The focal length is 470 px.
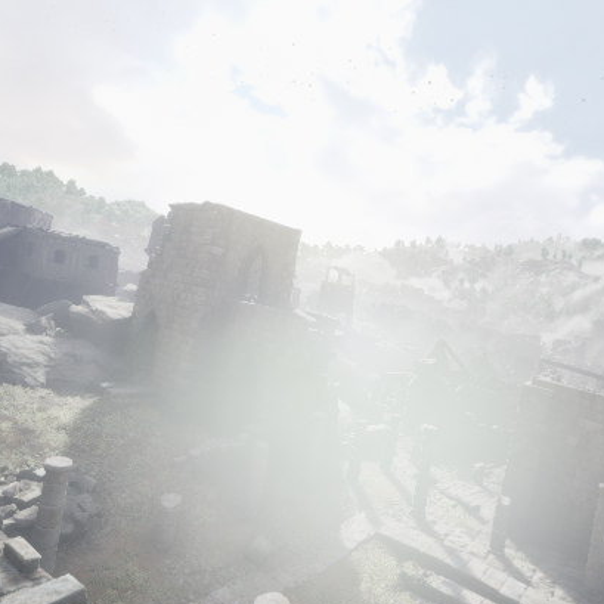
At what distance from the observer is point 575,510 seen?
1880 cm

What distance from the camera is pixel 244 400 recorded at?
26579 millimetres

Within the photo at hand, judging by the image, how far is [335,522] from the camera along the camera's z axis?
60.7 feet

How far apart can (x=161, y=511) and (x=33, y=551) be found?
791cm

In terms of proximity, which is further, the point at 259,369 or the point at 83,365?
the point at 83,365

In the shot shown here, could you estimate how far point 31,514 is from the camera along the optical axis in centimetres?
1375

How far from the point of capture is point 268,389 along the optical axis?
2163cm

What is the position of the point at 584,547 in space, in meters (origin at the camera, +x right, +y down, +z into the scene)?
(11.66, 10.14, 18.51)

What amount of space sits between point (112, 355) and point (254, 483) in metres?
14.2

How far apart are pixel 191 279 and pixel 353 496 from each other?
12.9 meters

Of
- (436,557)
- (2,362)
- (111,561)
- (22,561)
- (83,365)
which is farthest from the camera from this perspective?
(83,365)

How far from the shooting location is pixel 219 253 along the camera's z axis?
23.9 metres

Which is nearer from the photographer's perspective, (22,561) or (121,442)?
(22,561)

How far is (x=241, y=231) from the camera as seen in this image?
24790 mm

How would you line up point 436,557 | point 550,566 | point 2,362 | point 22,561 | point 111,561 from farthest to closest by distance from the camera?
point 2,362
point 550,566
point 436,557
point 111,561
point 22,561

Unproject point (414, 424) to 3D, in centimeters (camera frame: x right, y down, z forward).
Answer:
(809, 874, 3306)

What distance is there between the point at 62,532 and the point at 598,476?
19.2 m

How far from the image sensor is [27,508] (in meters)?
14.0

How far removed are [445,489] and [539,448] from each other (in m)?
5.88

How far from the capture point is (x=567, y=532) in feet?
62.2

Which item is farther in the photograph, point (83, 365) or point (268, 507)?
point (83, 365)

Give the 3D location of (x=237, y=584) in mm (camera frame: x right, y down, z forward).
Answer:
(-1779, 8064, 13910)

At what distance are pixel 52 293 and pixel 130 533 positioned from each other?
85.1 feet
